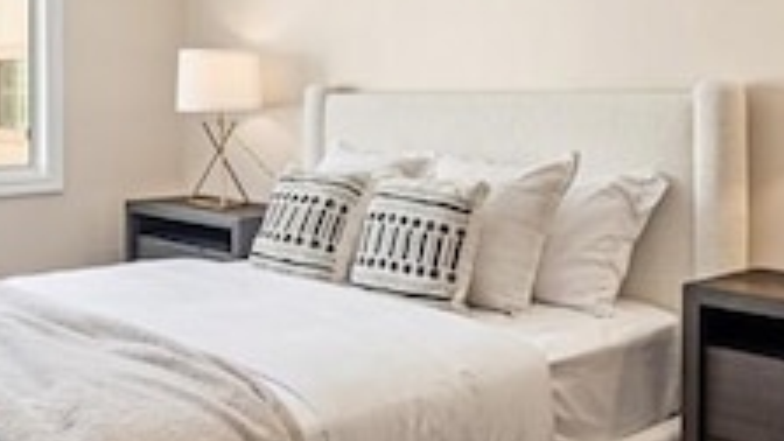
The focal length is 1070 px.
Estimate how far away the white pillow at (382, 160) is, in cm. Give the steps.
Endpoints: (320, 158), (430, 169)
Actual span ≈ 36.7 cm
Span in the image = √((430 − 320)² + (169 − 158)²) = 111 px
Distance from the camera = focal length × actual span / span in the image = 1070 × 36.7 / 111 = 353.8 cm
